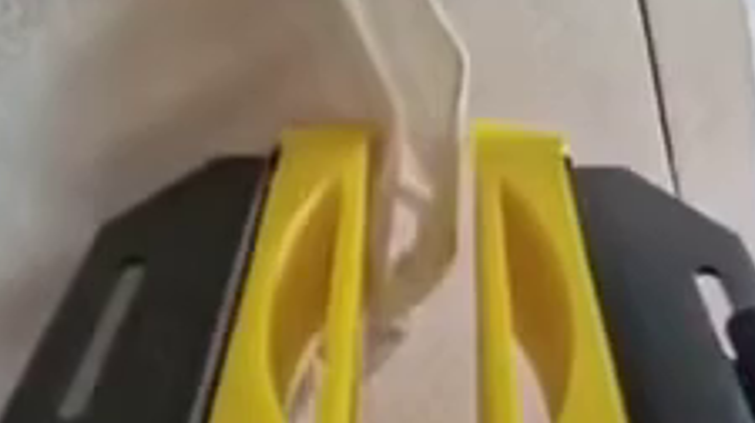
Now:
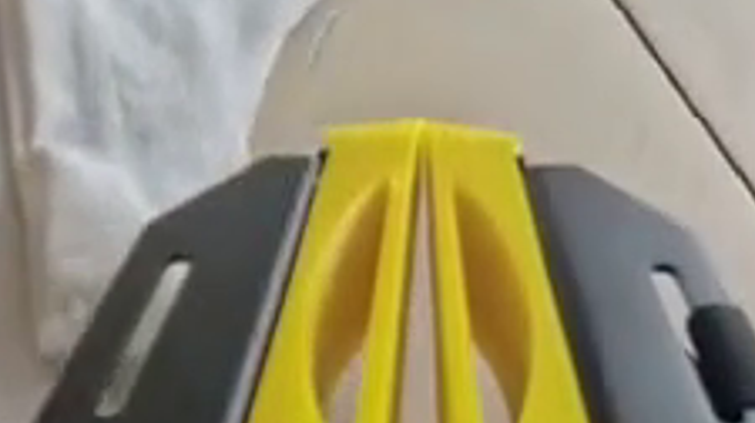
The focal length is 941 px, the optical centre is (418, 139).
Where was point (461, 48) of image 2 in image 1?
[539, 42]
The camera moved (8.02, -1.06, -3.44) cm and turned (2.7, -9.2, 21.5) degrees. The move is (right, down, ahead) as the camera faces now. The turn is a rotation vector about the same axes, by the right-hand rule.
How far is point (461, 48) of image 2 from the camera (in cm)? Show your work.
Match in image 1: (539, 42)
Lens distortion: small
With the camera's turn undone = (539, 42) rotated by (-2.7, 9.2, -21.5) degrees = (655, 16)
Parallax in x = 655 - 461 = 194 px
Pixels from centre = 655 - 418 = 237 px
Depth = (focal length * move right - pixels from centre * move ahead) / parallax = (941 * 8.02 - 237 * (-3.44)) / 194 = (7546.82 - (-815.28)) / 194 = 8362.1 / 194 = 43.1 cm
